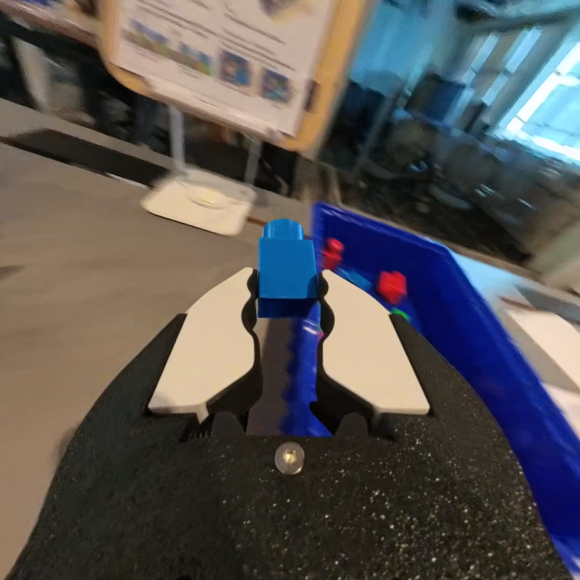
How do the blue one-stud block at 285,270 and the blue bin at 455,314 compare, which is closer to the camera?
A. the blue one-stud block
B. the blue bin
A
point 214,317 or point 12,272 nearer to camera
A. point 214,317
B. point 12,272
A
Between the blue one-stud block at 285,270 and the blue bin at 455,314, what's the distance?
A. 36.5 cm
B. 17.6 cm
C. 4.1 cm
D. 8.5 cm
A
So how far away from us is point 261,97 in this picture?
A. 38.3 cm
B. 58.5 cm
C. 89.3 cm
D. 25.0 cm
A
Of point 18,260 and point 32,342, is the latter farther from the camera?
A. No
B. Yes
A
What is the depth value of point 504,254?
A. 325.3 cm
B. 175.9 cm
A
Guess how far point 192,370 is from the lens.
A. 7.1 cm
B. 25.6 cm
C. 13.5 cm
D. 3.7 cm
A
